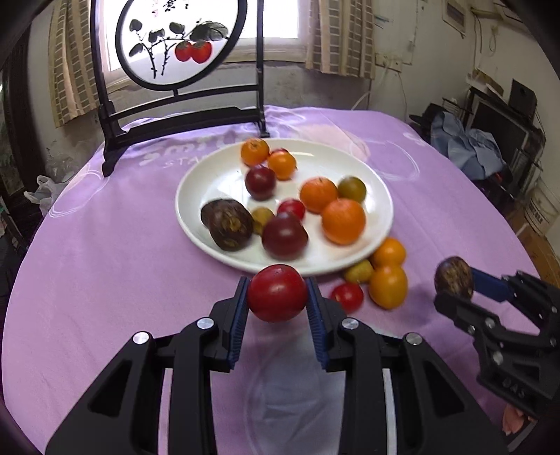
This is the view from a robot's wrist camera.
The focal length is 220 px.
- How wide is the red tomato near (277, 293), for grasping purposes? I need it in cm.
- around 3.0 cm
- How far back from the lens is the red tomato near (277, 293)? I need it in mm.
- around 99 mm
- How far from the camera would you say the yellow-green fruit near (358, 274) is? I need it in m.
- around 0.179 m
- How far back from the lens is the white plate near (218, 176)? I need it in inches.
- around 11.5 in
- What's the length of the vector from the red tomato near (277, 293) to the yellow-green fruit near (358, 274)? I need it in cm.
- around 10.8 cm
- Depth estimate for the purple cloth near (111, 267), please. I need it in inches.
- around 7.5 in
